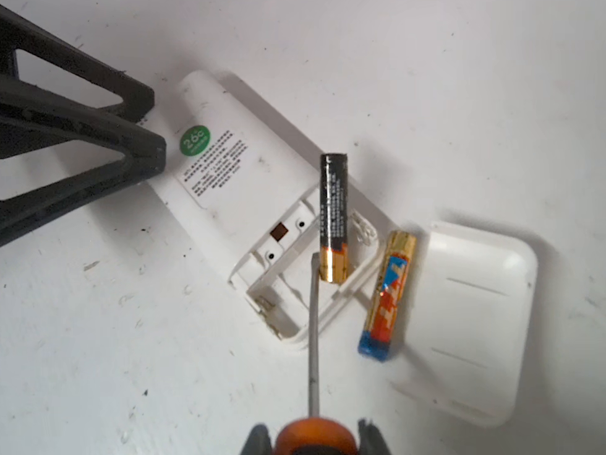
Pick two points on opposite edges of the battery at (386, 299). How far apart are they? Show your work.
Actual size ≈ 4.1 cm
Edge pixels: (371, 356), (405, 232)
Size in the image = sqrt((405 - 371)^2 + (356 - 232)^2) = 129 px
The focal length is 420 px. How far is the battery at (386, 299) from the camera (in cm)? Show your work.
Depth = focal length * actual size / size in the image = 420 * 4.1 / 129 = 13.3 cm
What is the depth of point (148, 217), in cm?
19.8
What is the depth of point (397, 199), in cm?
16.5
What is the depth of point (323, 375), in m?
0.15
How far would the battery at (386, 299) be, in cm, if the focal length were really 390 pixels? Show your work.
Depth = focal length * actual size / size in the image = 390 * 4.1 / 129 = 12.4 cm
